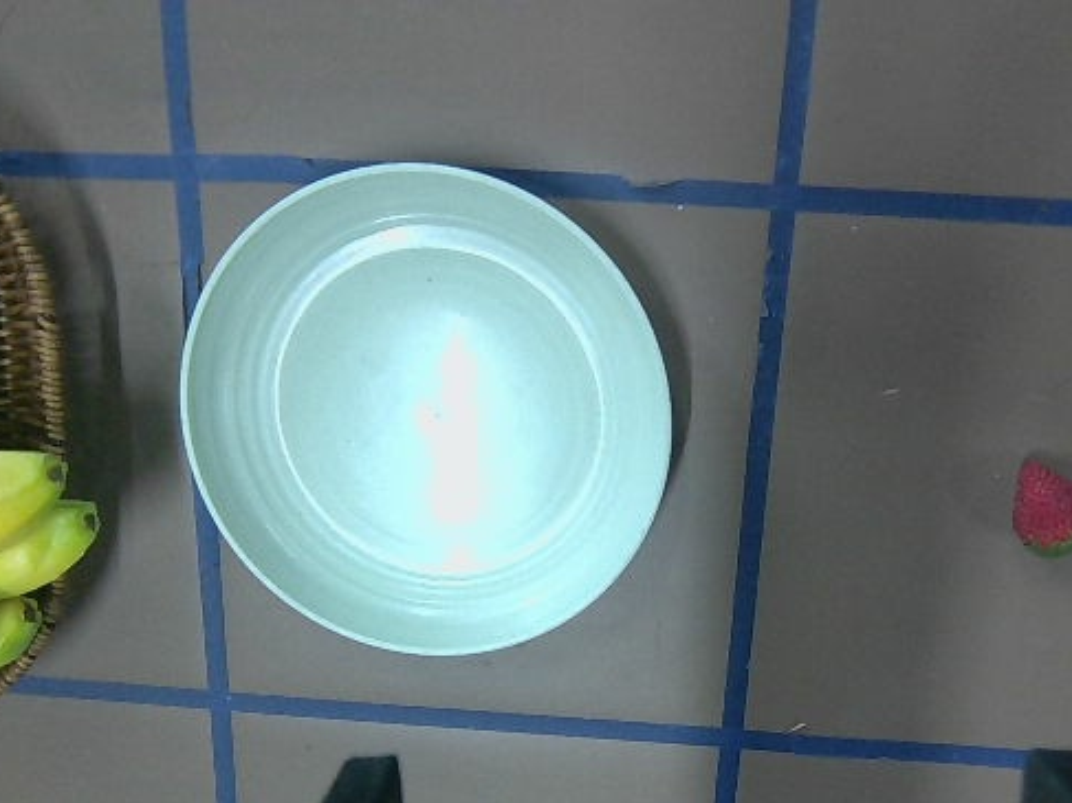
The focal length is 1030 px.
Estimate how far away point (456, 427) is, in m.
0.43
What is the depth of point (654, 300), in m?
0.41
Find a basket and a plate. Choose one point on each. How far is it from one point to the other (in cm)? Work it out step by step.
Basket: at (5, 397), depth ~ 43.0 cm
Plate: at (425, 390), depth ~ 42.4 cm
Offset across the image ~ 17.8 cm
Depth offset = 43.0 - 42.4 = 0.6 cm
Distance = sqrt(offset across the image**2 + depth offset**2) = sqrt(17.8**2 + 0.6**2) = 17.8 cm
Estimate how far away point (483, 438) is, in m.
0.43
